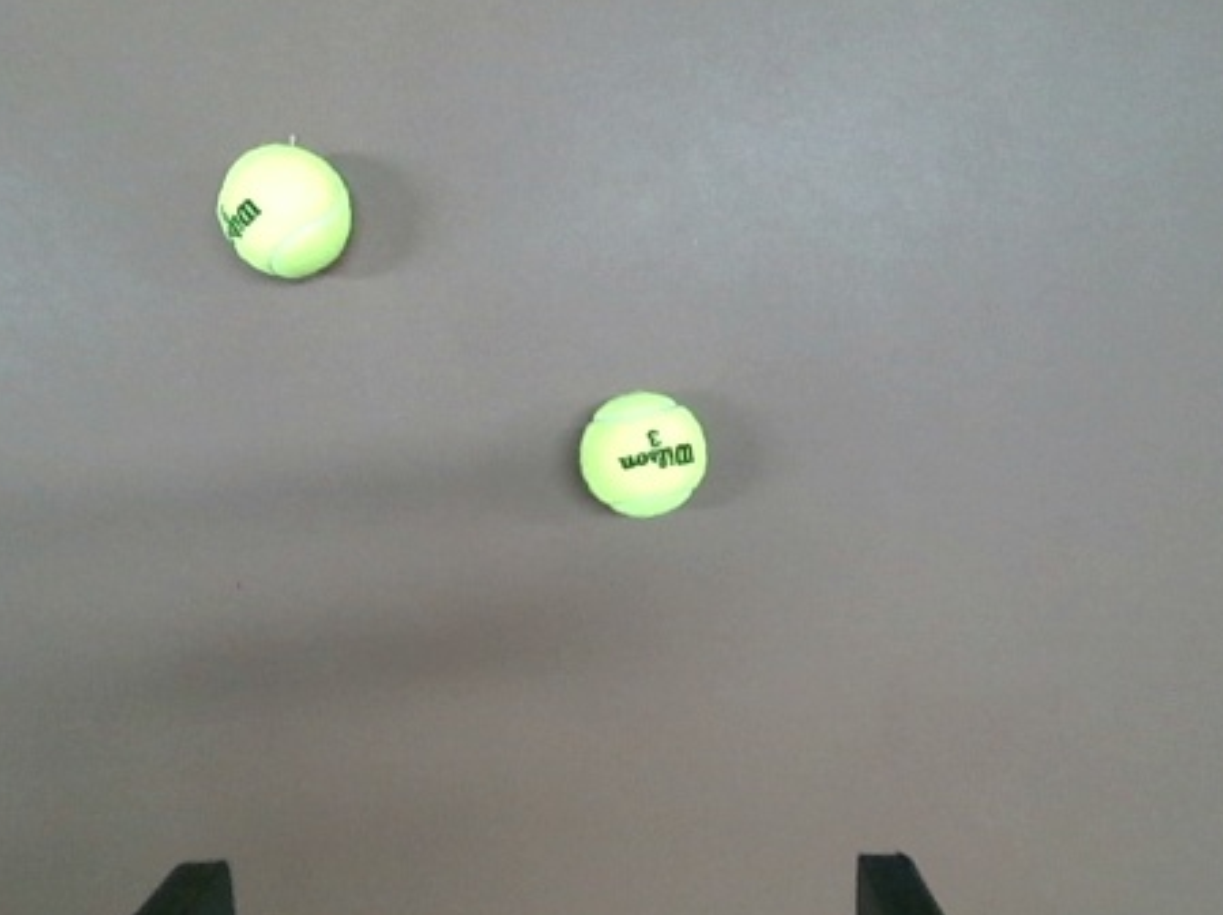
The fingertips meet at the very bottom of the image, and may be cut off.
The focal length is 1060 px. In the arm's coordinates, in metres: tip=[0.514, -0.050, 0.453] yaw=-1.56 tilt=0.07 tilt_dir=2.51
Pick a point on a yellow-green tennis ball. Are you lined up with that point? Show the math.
Yellow-green tennis ball: at (644, 445)
Where the gripper would land: (620, 475)
Gap right in the picture: about 0.012 m
Gap up in the picture: about 0.016 m
Picture right, in the arm's axes = (cos(yaw), sin(yaw)) = (cos(-1.56), sin(-1.56)) = (0.011, -1.000)
Picture up, in the arm's axes = (-sin(yaw), cos(yaw)) = (1.000, 0.011)
Move = gap right * picture right + gap up * picture up = 0.012 * (0.011, -1.000) + 0.016 * (1.000, 0.011) = (0.016, -0.012) m
Target = tip + move = (0.514, -0.050) + (0.016, -0.012) = (0.530, -0.062) m
Length of the move = sqrt(0.016^2 + (-0.012)^2) = 0.02000 m
Lined up (within 0.02 m)? 0.02000 >= 0.02, so no
